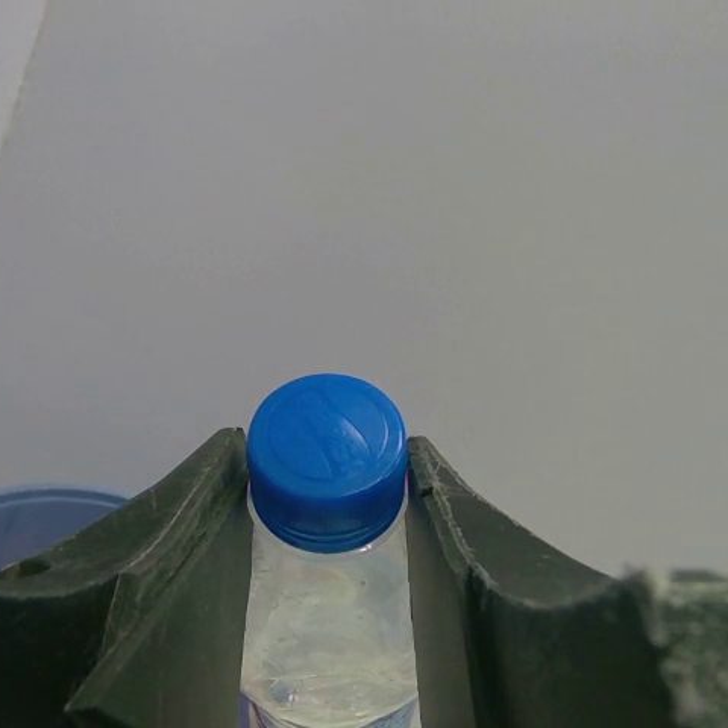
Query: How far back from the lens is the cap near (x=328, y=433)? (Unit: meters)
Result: 0.119
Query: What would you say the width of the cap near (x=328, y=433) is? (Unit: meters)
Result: 0.028
